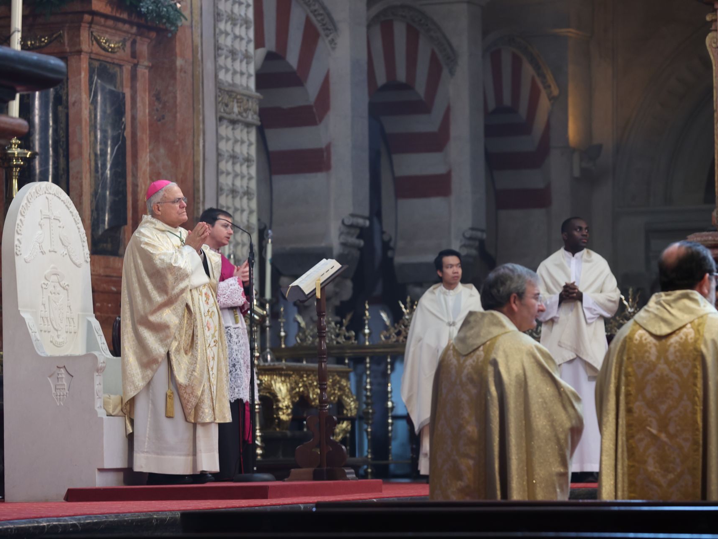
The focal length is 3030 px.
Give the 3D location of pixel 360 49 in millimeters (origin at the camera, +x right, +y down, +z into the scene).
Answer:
(12, -2038, 28188)

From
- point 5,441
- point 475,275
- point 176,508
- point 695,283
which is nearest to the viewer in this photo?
point 695,283

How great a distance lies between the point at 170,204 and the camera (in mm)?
16920

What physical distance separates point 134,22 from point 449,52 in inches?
461

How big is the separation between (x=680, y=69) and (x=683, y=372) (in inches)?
1021

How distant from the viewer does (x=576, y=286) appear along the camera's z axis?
20596mm

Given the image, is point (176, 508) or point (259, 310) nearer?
point (176, 508)

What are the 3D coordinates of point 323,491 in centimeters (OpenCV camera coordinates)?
(-19, 119, 1633)

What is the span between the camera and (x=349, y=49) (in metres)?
27.9

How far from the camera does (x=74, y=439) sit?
16.0 meters

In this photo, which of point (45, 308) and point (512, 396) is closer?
point (512, 396)

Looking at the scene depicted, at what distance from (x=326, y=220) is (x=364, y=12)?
79.4 inches

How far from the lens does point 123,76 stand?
20342 mm

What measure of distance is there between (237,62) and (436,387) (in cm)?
1215

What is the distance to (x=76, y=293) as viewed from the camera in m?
17.5

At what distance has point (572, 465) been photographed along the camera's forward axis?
66.3 ft

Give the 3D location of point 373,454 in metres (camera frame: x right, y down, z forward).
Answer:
(0.12, 1.56, 25.67)

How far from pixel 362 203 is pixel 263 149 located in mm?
2427

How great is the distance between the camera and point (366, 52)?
28.3m

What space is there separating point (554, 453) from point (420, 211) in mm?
21497

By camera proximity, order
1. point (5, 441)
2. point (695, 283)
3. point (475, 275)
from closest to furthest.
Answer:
point (695, 283) → point (5, 441) → point (475, 275)

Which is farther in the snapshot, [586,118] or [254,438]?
[586,118]

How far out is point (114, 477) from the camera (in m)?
16.3
